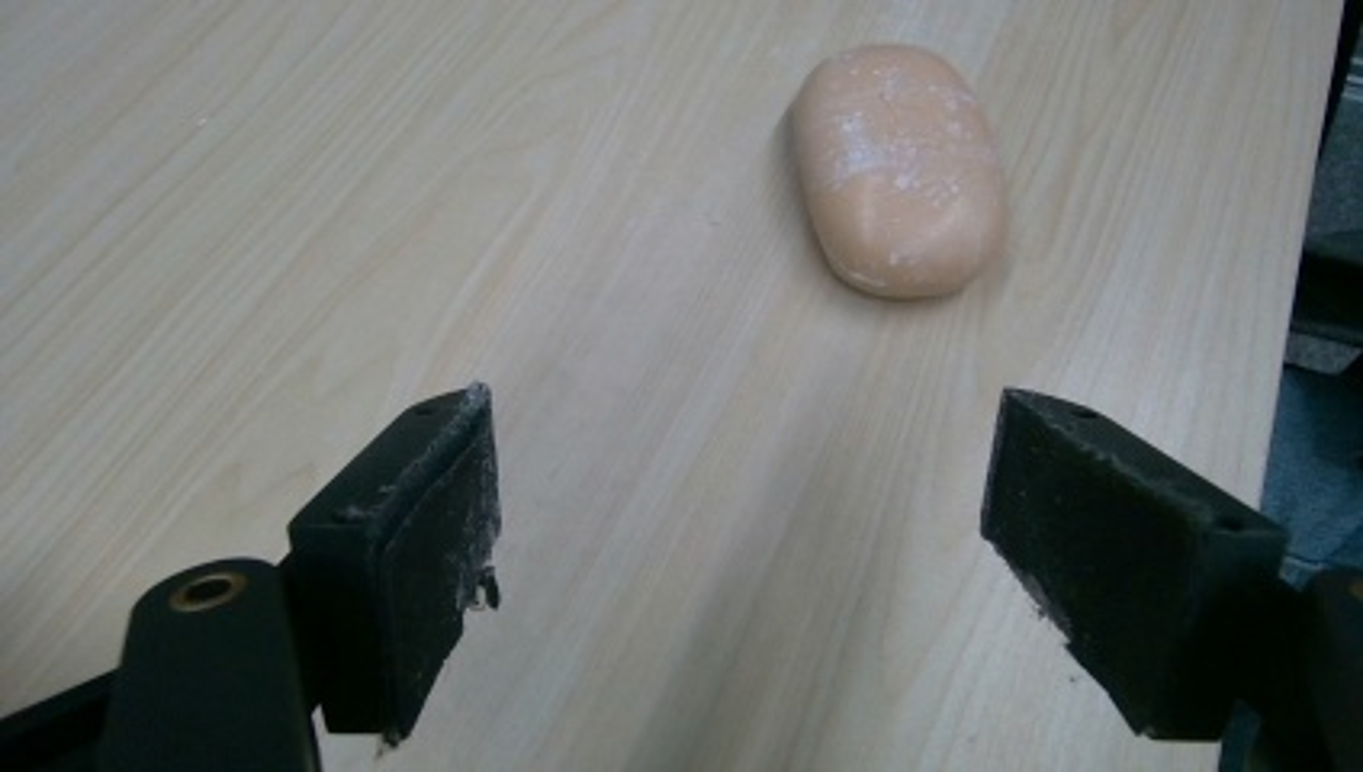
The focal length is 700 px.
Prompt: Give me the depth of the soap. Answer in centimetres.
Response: 19.5

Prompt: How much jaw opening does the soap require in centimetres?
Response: 5.7

